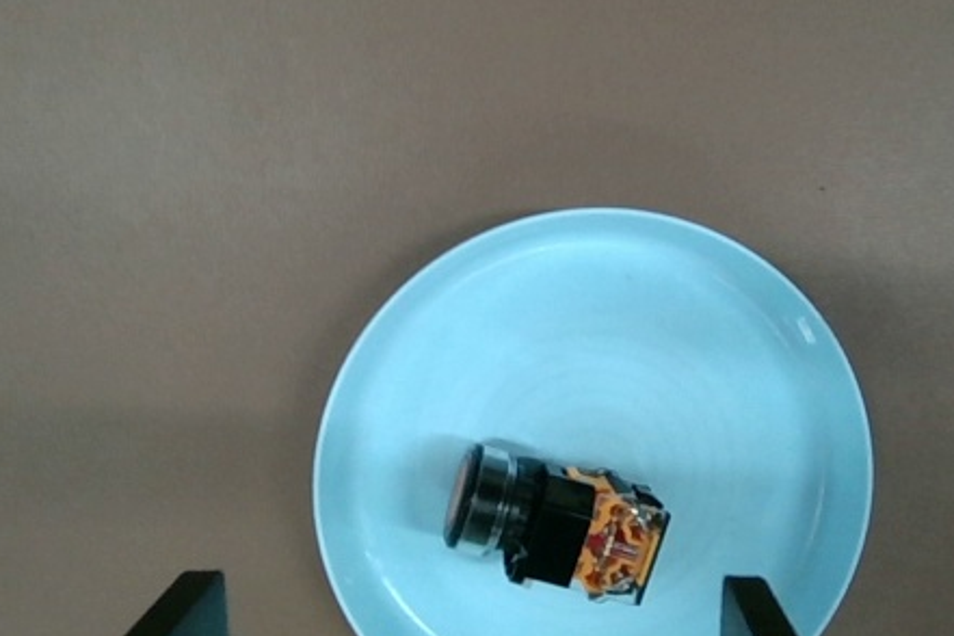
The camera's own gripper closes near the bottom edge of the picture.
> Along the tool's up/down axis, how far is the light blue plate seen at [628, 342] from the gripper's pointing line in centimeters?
3.7 centimetres up
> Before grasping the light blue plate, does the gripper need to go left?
No
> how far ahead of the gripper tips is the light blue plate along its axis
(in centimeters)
12.9 centimetres
